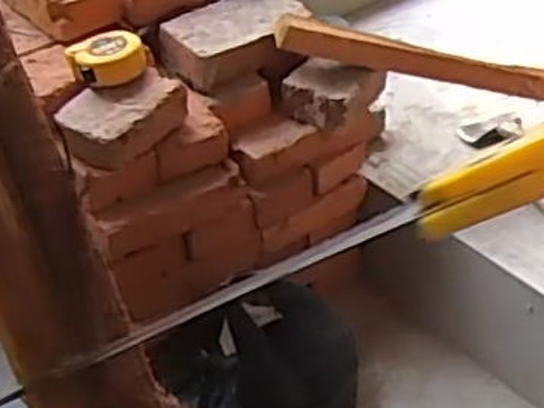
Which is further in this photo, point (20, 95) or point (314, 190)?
point (314, 190)

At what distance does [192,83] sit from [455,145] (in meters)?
0.371

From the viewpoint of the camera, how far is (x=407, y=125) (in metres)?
1.152

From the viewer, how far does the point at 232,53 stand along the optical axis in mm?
922

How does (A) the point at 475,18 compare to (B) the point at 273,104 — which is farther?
(A) the point at 475,18

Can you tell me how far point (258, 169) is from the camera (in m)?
0.935

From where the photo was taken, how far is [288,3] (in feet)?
3.272

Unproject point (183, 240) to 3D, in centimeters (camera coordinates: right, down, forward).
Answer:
(-9.0, 3.6, 90.3)

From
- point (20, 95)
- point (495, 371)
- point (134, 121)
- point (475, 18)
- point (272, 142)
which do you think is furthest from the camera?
point (475, 18)

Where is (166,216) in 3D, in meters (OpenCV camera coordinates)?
(-0.103, 0.012, 0.871)

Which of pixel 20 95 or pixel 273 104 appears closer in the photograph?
pixel 20 95

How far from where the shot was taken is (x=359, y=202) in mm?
1067

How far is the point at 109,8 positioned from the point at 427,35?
0.579 metres

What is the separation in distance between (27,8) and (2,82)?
1.831 feet

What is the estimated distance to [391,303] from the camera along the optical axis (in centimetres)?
107.1

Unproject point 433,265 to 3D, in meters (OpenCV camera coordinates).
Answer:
(0.194, 0.074, 1.077)

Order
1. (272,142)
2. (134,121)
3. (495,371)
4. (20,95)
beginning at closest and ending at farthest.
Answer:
(20,95)
(134,121)
(272,142)
(495,371)

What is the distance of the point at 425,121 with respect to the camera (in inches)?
45.80

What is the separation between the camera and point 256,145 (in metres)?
0.931

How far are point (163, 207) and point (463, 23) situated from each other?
68.3 centimetres

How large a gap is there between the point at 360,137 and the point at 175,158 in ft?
0.751

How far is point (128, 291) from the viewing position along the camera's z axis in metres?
0.913

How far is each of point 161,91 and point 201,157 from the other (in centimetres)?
8.4
